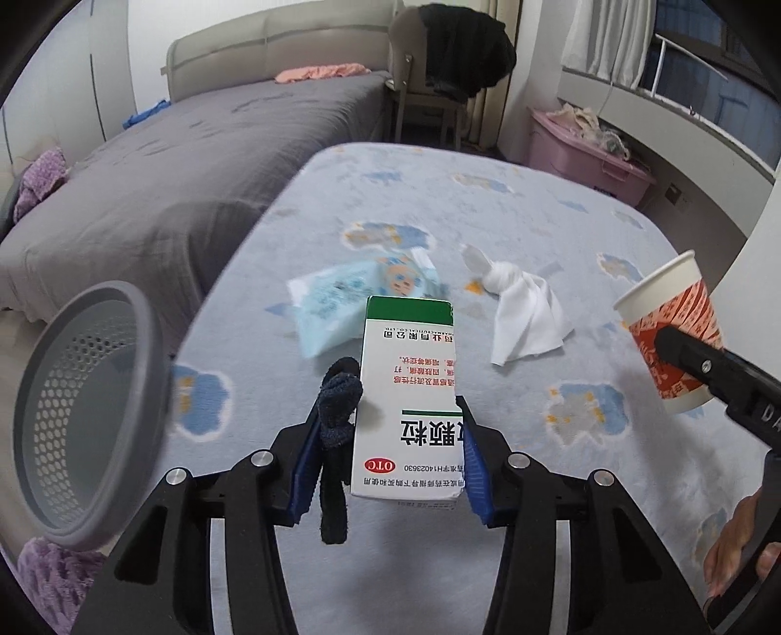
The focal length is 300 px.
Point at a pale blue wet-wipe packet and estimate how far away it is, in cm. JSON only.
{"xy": [329, 298], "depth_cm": 19.8}
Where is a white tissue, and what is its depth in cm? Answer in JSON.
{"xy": [530, 325], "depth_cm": 21.4}
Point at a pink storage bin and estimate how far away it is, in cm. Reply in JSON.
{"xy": [557, 153], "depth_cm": 88.2}
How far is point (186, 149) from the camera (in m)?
0.405
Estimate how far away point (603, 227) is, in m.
0.357
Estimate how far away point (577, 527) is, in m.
0.056
